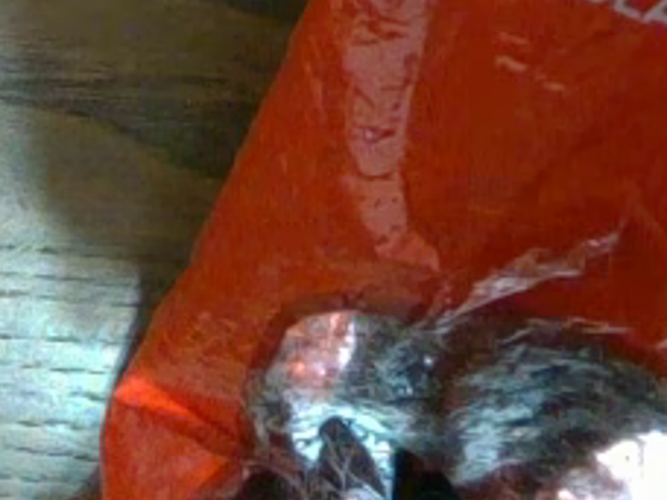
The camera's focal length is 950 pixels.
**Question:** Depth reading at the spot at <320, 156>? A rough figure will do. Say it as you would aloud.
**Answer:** eighty millimetres

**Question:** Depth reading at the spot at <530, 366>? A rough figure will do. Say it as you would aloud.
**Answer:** seventy-eight millimetres

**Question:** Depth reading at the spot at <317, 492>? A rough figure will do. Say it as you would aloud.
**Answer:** eighty-nine millimetres

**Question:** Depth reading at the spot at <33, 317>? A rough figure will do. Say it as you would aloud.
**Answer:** one hundred five millimetres

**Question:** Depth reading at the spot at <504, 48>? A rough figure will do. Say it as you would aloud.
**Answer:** seventy-one millimetres

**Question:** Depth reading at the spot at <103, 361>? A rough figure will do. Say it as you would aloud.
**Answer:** one hundred eight millimetres

